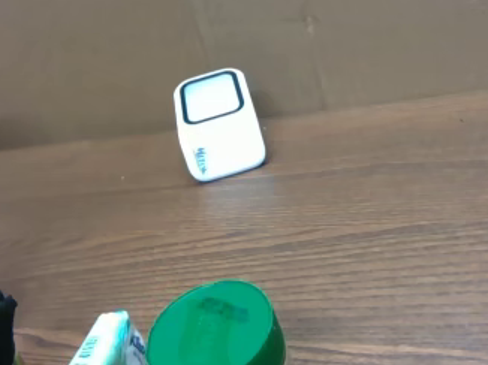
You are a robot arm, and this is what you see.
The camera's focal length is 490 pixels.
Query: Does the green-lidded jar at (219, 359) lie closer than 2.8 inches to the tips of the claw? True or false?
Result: False
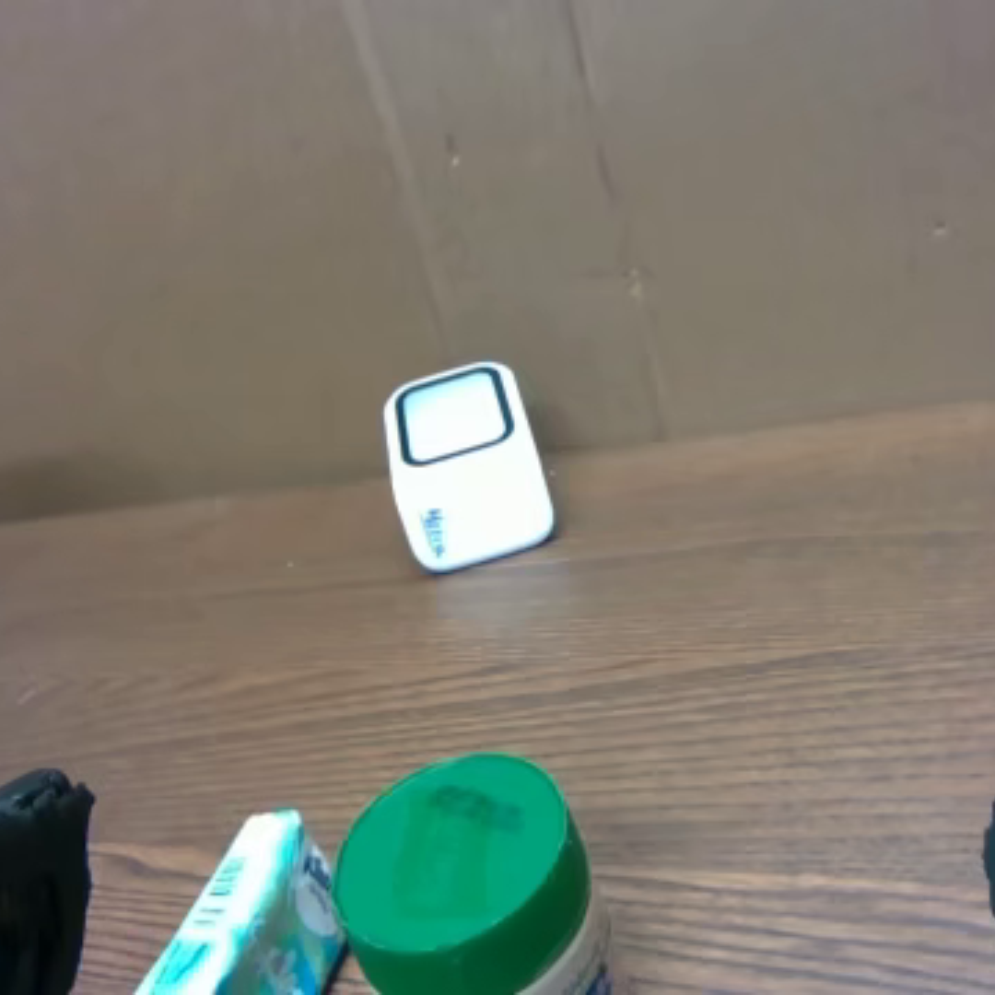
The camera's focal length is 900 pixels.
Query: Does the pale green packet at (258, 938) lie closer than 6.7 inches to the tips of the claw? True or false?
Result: False
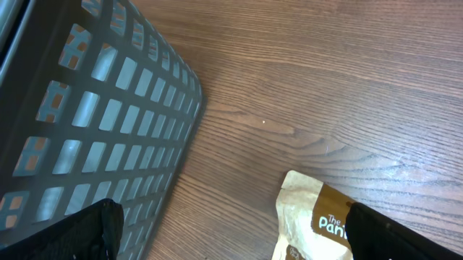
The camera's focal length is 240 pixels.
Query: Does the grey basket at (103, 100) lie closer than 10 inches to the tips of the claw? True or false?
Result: True
